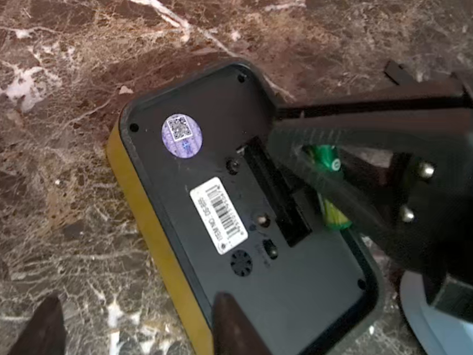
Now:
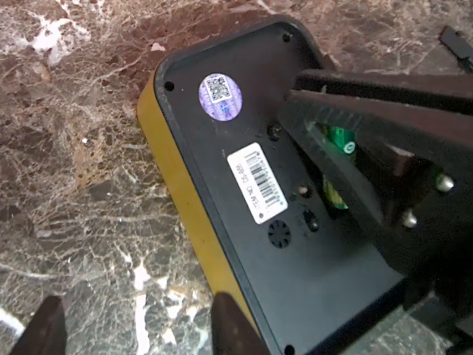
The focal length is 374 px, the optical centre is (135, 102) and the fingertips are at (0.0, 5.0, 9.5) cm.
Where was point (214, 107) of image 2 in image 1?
[176, 145]
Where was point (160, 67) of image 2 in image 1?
[125, 110]
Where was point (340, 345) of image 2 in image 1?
out of view
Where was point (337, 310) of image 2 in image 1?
[300, 333]
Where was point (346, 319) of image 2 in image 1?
[310, 341]
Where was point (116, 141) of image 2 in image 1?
[87, 181]
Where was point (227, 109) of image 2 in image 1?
[189, 147]
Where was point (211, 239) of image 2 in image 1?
[177, 273]
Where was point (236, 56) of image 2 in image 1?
[196, 97]
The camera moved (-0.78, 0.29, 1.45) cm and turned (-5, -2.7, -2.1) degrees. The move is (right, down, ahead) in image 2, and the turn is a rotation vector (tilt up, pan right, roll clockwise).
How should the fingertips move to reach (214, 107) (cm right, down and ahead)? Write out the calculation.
In image 1: (176, 145)
Lens distortion: small
Without the rotation = (176, 145) rotated by (5, 2.7, 2.1) degrees = (193, 114)
Parallax in x = 193 − 214 = -21 px
Pixels from centre = 193 − 135 = 58 px
Depth = (focal length × move right − pixels from centre × move ahead) / parallax = (374 × (-0.78) − 58 × 1.45) / (-21) = (-291.72 − 84.1) / (-21) = -375.82 / (-21) = 17.9 cm
Right of the camera = (x − centre x) × depth / focal length = (214 − 135) × 17.9 / 374 = 3.8 cm
Down from the camera = (y − centre y) × depth / focal length = (107 − 102) × 17.9 / 374 = 0.2 cm
Offset = (right, down, depth) − fingertips = (3.8, 0.2, 17.9) − (0.0, 5.0, 9.5) = (3.8, -4.8, 8.4) cm
Between the fingers? no
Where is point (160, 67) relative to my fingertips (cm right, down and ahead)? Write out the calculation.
In image 1: (125, 110)
Lens distortion: small
Without the rotation = (125, 110) rotated by (5, 2.7, 2.1) degrees = (143, 77)
Parallax in x = 143 − 160 = -17 px
Pixels from centre = 143 − 135 = 8 px
Depth = (focal length × move right − pixels from centre × move ahead) / parallax = (374 × (-0.78) − 8 × 1.45) / (-17) = (-291.72 − 11.6) / (-17) = -303.32 / (-17) = 17.8 cm
Right of the camera ≈ 1.2 cm
Down from the camera ≈ -1.5 cm
Offset = (right, down, depth) − fingertips = (1.2, -1.5, 17.8) − (0.0, 5.0, 9.5) = (1.2, -6.5, 8.3) cm
Between the fingers? no
